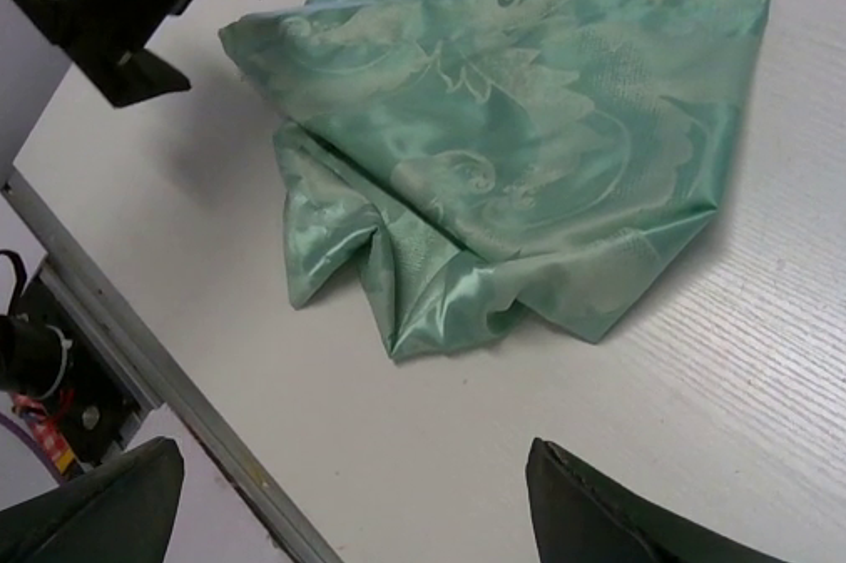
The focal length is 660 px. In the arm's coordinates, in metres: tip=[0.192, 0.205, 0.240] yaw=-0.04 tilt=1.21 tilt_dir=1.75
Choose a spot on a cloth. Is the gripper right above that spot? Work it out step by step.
Cloth: pixel (505, 139)
Going straight down, the gripper lands at: (583, 510)
Gap right in the picture ≈ -0.029 m
Gap up in the picture ≈ 0.224 m
Picture right, in the arm's axes = (cos(yaw), sin(yaw)) = (cos(-0.04), sin(-0.04)) = (0.999, -0.040)
Picture up, in the arm's axes = (-sin(yaw), cos(yaw)) = (0.040, 0.999)
Move = gap right × picture right + gap up × picture up = -0.029 × (0.999, -0.040) + 0.224 × (0.040, 0.999) = (-0.020, 0.225) m
New position = tip + move = (0.192, 0.205) + (-0.020, 0.225) = (0.172, 0.430) m
Length of the move = √((-0.020)² + 0.225²) = 0.226 m
Lined up (within 0.02 m)? 0.226 ≥ 0.02, so no
